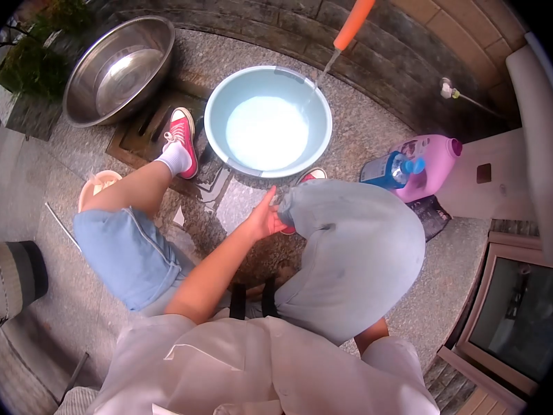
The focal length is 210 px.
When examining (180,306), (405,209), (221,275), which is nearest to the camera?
(405,209)

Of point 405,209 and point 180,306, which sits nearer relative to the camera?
point 405,209

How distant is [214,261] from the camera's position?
1.166 feet

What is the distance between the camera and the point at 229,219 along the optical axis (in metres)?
0.69

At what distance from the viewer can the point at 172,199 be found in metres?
0.68

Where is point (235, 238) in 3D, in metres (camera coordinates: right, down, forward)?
(-0.082, 0.062, 0.416)

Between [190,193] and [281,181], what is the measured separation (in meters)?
0.31

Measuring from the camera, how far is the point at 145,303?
0.30 m

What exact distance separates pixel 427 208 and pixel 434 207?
0.100 feet

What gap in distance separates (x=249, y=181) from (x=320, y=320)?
51.6cm

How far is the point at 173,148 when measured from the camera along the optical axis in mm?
573

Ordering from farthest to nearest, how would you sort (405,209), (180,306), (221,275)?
1. (221,275)
2. (180,306)
3. (405,209)

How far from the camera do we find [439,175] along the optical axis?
1.636ft

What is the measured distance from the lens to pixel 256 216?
47.2 cm

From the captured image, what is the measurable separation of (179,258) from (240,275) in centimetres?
33.7

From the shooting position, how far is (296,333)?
26.9cm

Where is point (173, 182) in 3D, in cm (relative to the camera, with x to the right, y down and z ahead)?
(-35.5, -8.9, 67.1)

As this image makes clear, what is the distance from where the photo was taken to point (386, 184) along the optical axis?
1.936ft

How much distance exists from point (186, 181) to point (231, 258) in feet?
1.35

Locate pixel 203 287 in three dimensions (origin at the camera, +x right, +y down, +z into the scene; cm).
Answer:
(-11.8, 13.1, 31.7)

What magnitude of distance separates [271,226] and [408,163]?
41.2 cm
